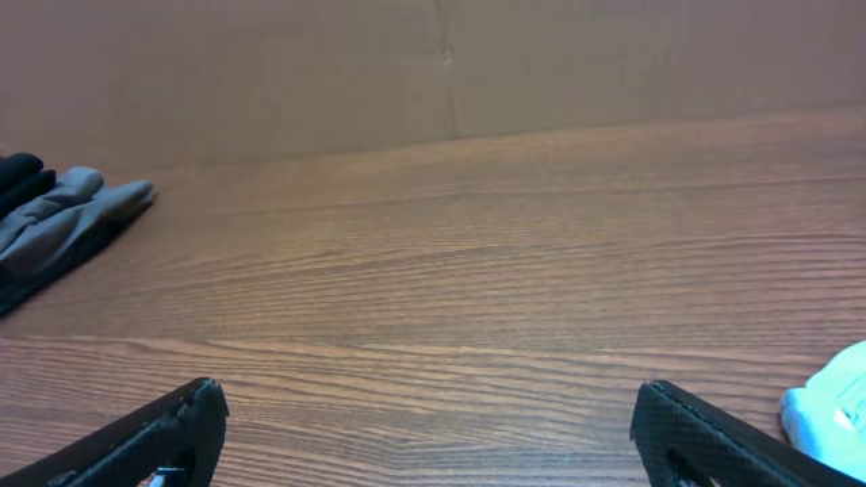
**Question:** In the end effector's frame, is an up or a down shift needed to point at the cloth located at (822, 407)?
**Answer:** down

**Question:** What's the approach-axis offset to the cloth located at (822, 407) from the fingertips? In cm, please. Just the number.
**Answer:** 9.0

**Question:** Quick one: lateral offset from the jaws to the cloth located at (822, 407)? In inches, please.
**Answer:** right: 7.6

